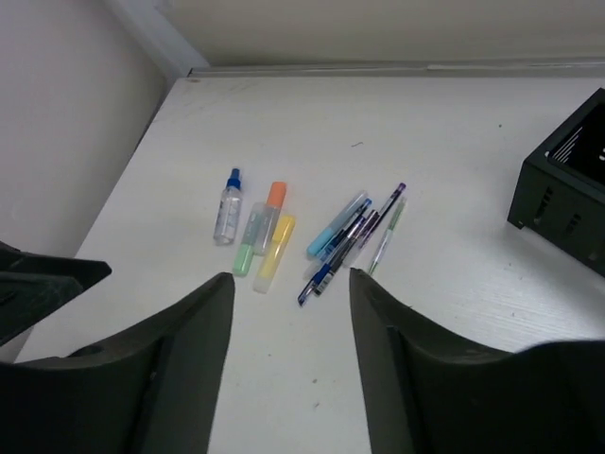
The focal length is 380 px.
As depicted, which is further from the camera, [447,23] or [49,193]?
[49,193]

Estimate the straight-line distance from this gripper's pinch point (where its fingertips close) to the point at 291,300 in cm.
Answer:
37.0

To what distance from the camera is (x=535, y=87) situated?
1.711 feet

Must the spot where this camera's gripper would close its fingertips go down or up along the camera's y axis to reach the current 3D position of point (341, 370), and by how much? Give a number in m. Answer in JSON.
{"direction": "down", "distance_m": 0.150}

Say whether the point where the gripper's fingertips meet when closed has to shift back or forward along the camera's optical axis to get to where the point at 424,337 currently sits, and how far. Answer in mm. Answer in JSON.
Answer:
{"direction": "back", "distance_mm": 69}

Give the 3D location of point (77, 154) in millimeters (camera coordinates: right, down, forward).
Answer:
(-449, -148, 731)

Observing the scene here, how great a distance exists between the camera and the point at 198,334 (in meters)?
0.096

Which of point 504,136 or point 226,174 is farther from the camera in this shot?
point 226,174

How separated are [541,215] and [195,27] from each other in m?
0.722

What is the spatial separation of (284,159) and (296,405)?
374 mm

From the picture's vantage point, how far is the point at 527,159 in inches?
13.66

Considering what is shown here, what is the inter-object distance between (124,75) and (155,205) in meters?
0.333

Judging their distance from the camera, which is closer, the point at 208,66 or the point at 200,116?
the point at 200,116

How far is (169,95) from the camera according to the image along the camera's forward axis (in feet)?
2.698

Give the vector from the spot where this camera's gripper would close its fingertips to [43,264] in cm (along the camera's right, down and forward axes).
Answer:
(-21.9, 1.0, 16.8)

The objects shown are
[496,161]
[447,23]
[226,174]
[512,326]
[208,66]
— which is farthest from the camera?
[208,66]

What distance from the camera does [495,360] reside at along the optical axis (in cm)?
4.0

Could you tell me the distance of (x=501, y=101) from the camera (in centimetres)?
53.0

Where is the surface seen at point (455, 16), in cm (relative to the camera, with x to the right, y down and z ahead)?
(21.9, -31.0, 53.8)

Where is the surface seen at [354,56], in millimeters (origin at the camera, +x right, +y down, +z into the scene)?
(90, -315, 677)

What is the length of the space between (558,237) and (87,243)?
75.2cm

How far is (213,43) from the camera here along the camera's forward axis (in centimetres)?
78.6

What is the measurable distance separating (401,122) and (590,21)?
26.5cm

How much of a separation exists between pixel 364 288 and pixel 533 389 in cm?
8.4

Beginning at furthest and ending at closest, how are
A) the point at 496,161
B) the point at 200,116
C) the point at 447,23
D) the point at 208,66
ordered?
the point at 208,66 > the point at 200,116 > the point at 447,23 > the point at 496,161

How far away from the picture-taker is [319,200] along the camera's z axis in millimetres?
565

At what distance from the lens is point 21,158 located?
644 millimetres
